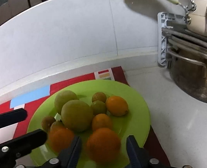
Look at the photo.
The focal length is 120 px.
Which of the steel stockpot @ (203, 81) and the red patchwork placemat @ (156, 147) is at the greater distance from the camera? the steel stockpot
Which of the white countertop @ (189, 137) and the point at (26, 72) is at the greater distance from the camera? the point at (26, 72)
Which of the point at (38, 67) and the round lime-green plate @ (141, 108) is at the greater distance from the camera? the point at (38, 67)
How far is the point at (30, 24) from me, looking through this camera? 24.4 centimeters
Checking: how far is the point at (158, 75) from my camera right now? 30.4 centimeters
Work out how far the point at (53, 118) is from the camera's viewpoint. 19.2 centimeters
